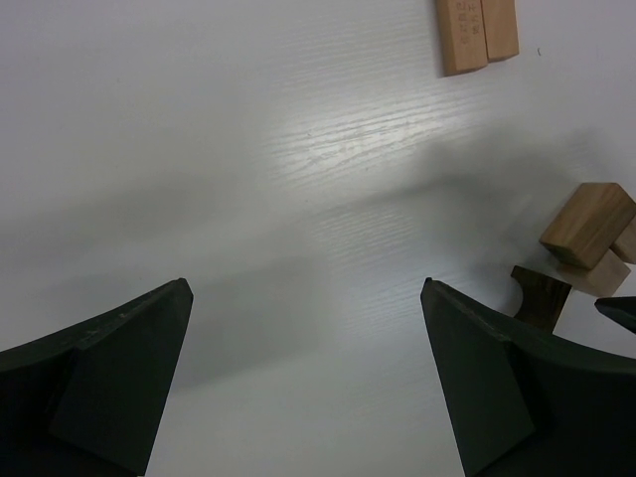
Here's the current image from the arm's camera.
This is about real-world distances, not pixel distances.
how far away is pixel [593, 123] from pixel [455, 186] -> 12.5 cm
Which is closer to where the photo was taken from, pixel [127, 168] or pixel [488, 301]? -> Pixel [127, 168]
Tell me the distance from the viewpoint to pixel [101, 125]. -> 23.5 cm
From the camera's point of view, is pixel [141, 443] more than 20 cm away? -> Nope
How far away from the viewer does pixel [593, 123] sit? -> 29.9 cm
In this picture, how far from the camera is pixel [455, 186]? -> 28.5 cm
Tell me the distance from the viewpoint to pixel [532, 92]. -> 28.6 cm
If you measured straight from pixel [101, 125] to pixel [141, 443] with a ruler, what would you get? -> 19.7 cm
